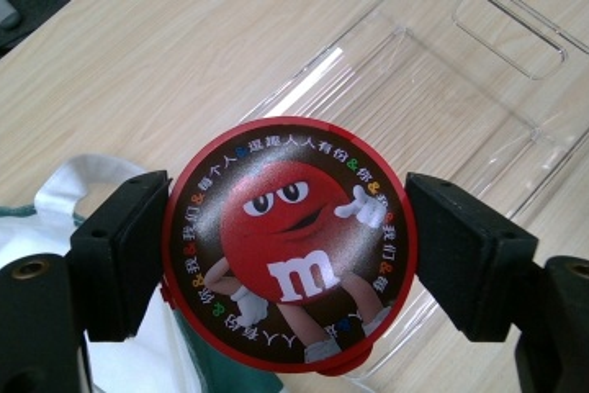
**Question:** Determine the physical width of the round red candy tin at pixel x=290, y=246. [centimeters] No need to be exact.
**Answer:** Probably around 6cm.

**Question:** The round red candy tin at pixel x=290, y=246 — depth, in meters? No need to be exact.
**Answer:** Approximately 0.08m.

